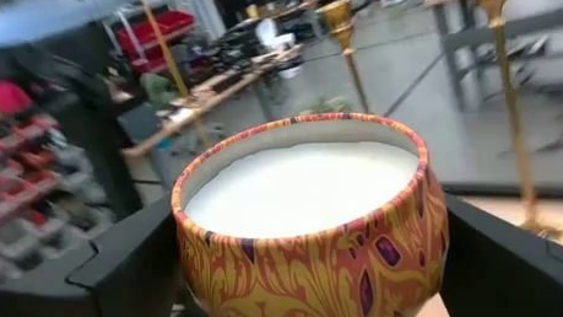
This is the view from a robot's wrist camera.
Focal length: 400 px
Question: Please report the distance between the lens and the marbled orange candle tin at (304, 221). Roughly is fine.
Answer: Around 0.1 m.

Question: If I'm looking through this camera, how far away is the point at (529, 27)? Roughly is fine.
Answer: Around 2.4 m.

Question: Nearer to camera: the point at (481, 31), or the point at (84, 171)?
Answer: The point at (84, 171).

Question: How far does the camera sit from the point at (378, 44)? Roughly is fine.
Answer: Around 5.2 m.

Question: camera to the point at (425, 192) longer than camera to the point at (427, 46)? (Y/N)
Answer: N.

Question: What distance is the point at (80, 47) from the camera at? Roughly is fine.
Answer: Around 4.6 m.

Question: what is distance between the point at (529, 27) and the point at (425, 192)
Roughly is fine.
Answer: Around 2.8 m.

